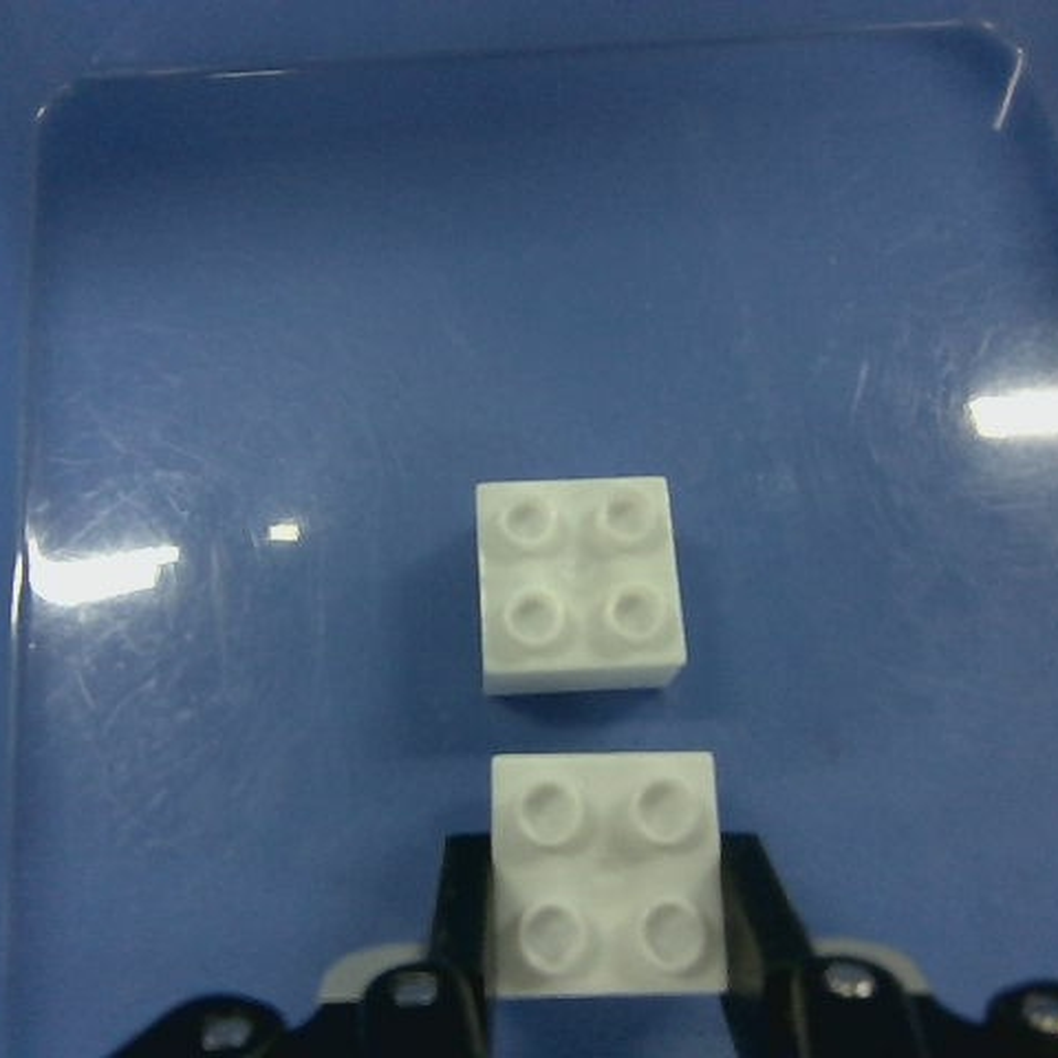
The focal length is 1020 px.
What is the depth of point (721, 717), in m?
0.18
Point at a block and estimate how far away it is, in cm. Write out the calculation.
Position in the image: (607, 902)
Edges: (605, 755), (611, 996)
Size in pixels = sqrt((611 - 605)^2 + (996 - 755)^2) = 241 px
True size ≈ 3.1 cm
Distance = focal length * true size / size in pixels = 1020 * 3.1 / 241 = 13.1 cm
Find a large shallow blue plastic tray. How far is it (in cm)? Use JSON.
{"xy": [186, 276], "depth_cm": 20.3}
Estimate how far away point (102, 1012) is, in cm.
15.7
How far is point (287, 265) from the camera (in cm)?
20.4
